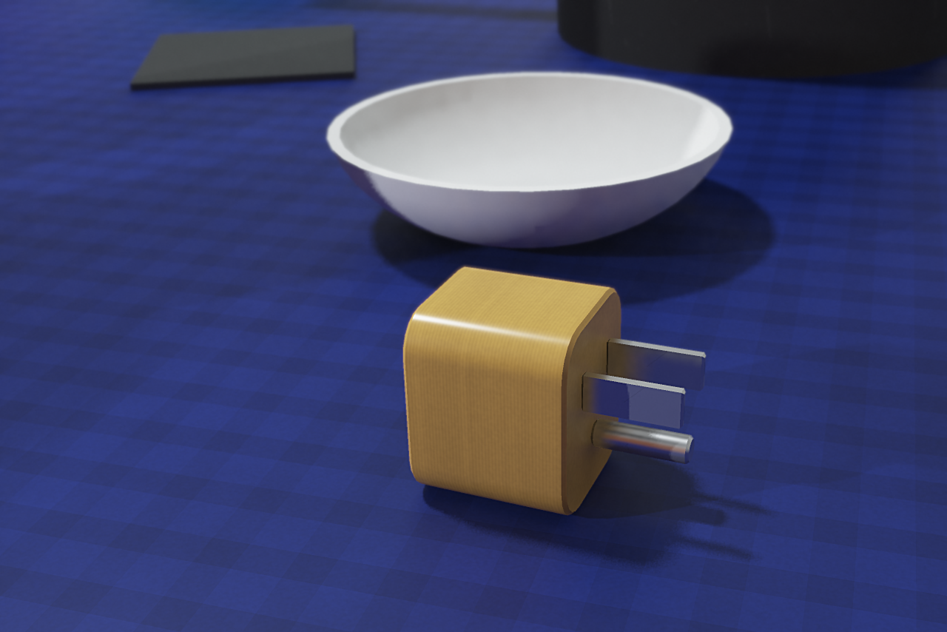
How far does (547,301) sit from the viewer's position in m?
0.20

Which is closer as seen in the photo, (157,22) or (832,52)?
(832,52)

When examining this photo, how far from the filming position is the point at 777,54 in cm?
43.9

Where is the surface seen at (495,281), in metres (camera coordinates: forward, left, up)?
(0.206, -0.004, 0.006)

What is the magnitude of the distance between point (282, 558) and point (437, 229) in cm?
11.6

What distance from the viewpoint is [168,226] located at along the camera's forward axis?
327 millimetres

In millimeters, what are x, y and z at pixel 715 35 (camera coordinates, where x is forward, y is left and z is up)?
(441, -86, 100)

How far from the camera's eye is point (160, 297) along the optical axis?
28.6 centimetres

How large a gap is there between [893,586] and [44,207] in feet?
0.83

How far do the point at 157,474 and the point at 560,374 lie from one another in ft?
0.25

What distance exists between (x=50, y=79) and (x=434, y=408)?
13.16 inches

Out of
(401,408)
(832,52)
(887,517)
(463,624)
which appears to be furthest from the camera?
(832,52)

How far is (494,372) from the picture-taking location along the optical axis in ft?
0.62

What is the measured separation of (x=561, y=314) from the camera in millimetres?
194

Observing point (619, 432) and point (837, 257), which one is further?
point (837, 257)

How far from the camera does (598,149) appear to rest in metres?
0.35

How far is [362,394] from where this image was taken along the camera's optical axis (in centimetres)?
24.1

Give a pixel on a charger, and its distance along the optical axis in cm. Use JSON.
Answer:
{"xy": [536, 389], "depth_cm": 18.8}
